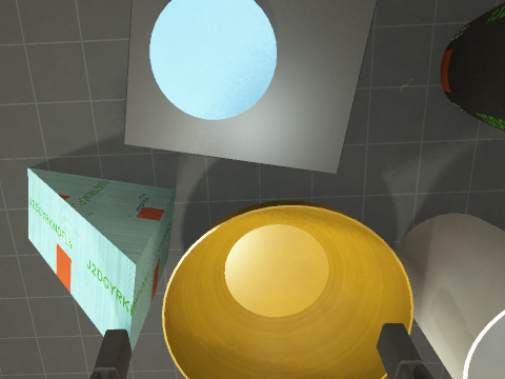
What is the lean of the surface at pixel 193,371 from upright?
9°.
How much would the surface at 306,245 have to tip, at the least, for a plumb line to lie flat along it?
90°.
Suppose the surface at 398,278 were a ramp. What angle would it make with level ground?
79°.
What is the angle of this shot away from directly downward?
17°.
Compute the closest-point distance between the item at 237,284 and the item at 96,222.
0.6 cm.
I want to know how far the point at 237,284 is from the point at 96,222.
10.4 cm.
